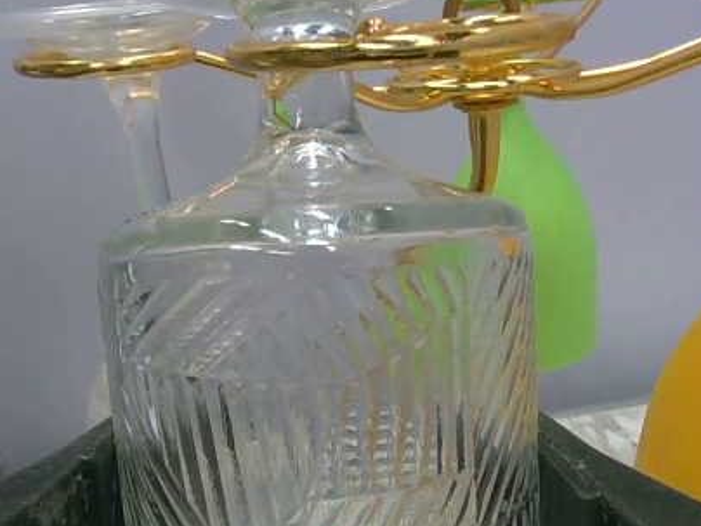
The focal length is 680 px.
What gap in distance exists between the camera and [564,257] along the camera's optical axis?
30.9 centimetres

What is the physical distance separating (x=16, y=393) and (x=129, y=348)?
1.720 feet

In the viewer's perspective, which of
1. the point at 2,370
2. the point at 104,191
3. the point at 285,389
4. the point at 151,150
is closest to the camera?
the point at 285,389

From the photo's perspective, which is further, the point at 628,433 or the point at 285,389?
the point at 628,433

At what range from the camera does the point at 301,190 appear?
86 mm

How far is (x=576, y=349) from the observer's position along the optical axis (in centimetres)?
32.2

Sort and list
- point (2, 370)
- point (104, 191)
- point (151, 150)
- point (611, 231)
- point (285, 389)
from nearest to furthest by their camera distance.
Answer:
point (285, 389) → point (151, 150) → point (104, 191) → point (2, 370) → point (611, 231)

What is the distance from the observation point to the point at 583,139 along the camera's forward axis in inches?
21.34

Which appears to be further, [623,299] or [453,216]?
[623,299]

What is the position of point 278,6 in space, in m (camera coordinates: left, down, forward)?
(0.010, -0.035, 0.096)

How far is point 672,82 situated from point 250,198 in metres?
0.54

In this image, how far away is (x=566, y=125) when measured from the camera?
535 millimetres

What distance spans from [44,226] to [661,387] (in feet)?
1.45

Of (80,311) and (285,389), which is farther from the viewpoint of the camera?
(80,311)

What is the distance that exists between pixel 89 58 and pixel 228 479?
0.12 meters

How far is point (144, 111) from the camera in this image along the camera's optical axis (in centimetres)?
17.2

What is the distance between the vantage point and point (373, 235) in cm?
7.9

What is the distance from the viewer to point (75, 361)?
0.54 m

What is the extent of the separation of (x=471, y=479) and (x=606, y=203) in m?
0.52

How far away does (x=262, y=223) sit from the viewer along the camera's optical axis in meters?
0.08

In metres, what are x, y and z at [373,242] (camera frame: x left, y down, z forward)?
(-0.003, -0.002, 0.079)

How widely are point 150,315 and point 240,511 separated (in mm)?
26

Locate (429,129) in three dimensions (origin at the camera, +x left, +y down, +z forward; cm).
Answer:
(-5.9, -9.9, 51.7)
